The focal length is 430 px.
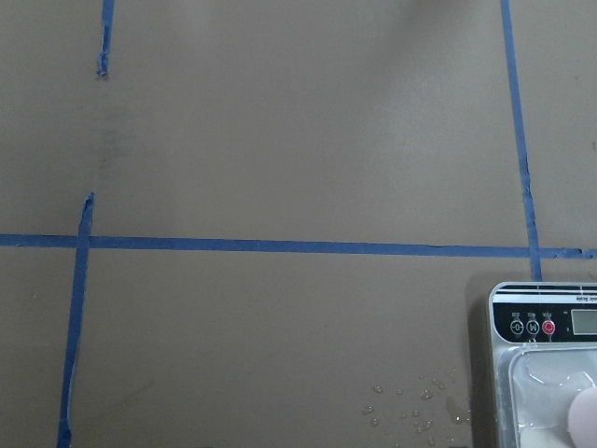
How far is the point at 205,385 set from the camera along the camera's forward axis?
1.133 ft

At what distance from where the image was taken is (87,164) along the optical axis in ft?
1.203

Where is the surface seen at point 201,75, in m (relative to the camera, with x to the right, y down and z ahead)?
(-0.089, -0.138, 0.396)

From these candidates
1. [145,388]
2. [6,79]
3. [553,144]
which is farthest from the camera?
[553,144]

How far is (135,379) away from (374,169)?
0.883 ft

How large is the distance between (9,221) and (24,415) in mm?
151

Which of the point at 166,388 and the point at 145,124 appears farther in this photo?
the point at 145,124

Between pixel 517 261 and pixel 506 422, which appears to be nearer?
pixel 506 422

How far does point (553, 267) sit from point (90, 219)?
0.416 metres

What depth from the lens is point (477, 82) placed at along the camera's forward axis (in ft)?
1.421

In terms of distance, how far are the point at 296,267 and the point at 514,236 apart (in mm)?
208

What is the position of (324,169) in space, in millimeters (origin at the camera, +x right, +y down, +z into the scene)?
(23, -52, 394)

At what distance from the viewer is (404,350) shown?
1.219 ft

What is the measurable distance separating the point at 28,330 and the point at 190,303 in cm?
12.4

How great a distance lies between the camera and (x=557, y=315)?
1.226 ft

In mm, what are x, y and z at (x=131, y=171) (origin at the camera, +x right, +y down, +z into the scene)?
(-143, -47, 371)

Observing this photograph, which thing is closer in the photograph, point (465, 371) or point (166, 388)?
point (166, 388)

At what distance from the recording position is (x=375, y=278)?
0.381 metres

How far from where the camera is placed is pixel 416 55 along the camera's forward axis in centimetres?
43.0

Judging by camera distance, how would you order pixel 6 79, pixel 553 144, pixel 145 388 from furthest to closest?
pixel 553 144 → pixel 6 79 → pixel 145 388

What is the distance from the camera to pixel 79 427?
0.327 m

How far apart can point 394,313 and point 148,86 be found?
0.968 feet

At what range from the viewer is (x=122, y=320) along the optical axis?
0.347 m
